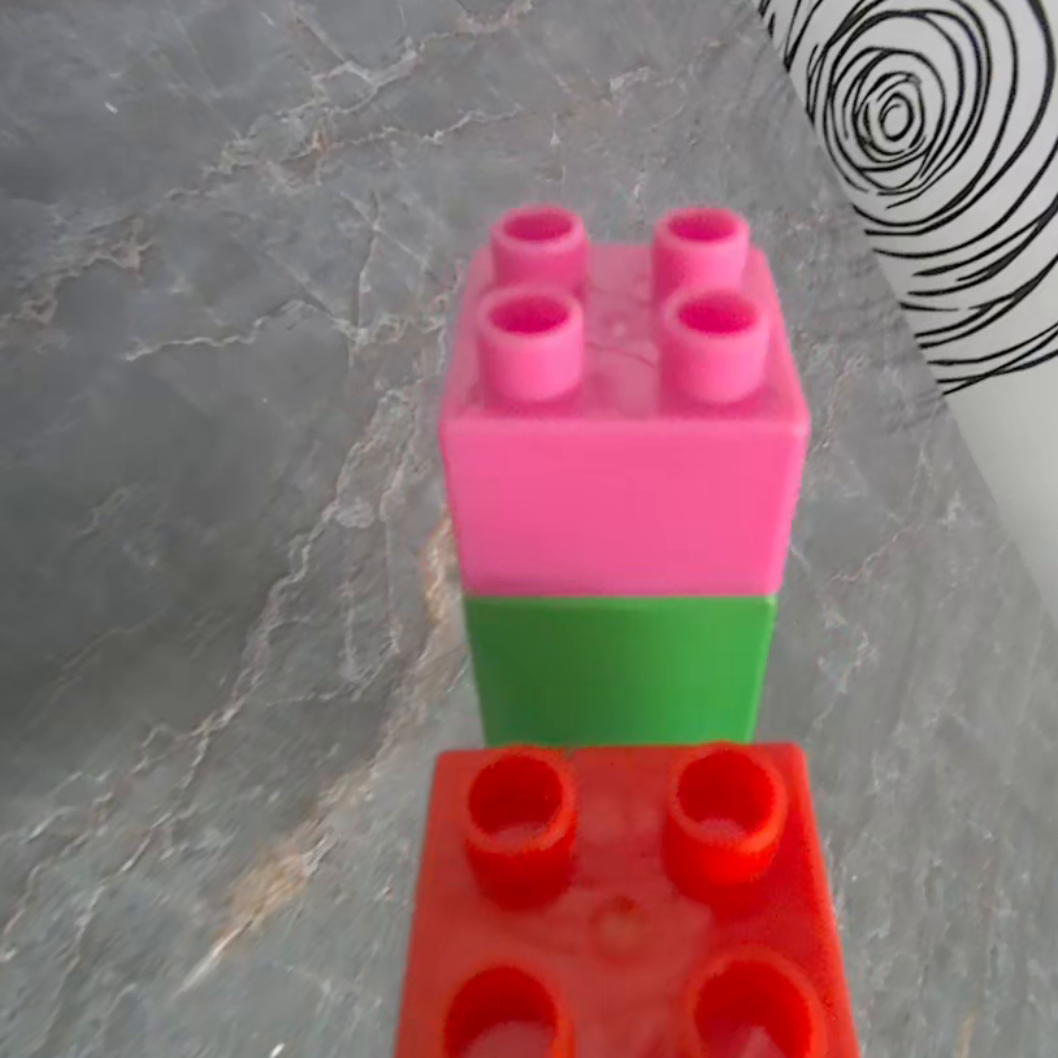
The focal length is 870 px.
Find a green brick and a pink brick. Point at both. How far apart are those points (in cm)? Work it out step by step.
Green brick: pixel (568, 644), depth ≈ 8.8 cm
Pink brick: pixel (620, 465), depth ≈ 7.4 cm
Difference across the image ≈ 1.6 cm
Depth difference = 8.8 − 7.4 = 1.4 cm
Total distance = √(difference across the image² + depth difference²) = √(1.6² + 1.4²) = 2.1 cm
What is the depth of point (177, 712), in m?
0.18
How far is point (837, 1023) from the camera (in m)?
0.06
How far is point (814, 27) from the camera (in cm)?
48.9
